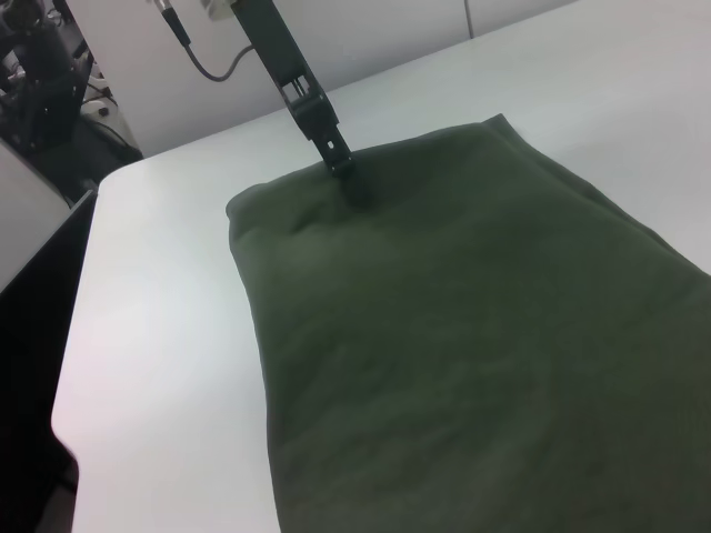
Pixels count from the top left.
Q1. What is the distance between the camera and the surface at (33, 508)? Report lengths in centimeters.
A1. From the viewpoint of this photo, the surface at (33, 508) is 55.4 centimeters away.

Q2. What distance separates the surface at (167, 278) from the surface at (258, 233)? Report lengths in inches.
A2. The Euclidean distance from the surface at (167, 278) to the surface at (258, 233) measures 3.1 inches.

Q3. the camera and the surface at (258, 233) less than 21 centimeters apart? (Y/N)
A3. N

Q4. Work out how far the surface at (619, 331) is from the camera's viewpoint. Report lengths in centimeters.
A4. From the lens, the surface at (619, 331) is about 33.2 centimeters away.

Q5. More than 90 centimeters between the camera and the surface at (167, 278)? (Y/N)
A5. N

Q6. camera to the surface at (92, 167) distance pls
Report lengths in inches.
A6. Seen from the camera, the surface at (92, 167) lies at a depth of 63.4 inches.

